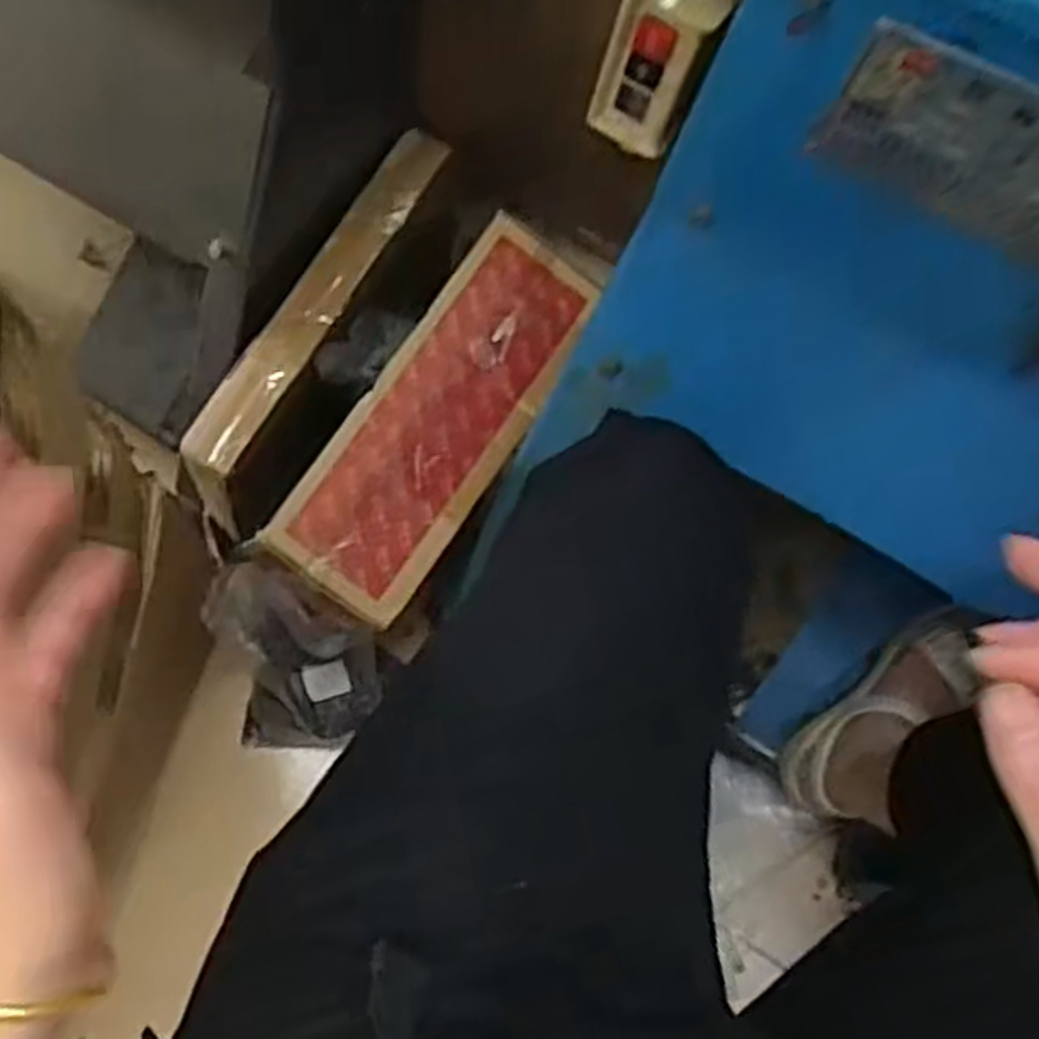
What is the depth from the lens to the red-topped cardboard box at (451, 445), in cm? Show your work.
Opposite edges: (571, 252), (320, 593)
Physical size across the view ≈ 32.5 cm
Apparent size = √((571 − 320)² + (593 − 252)²) = 423 px
Focal length ≈ 1070 px
Depth = focal length × physical size / apparent size = 1070 × 32.5 / 423 = 82.2 cm
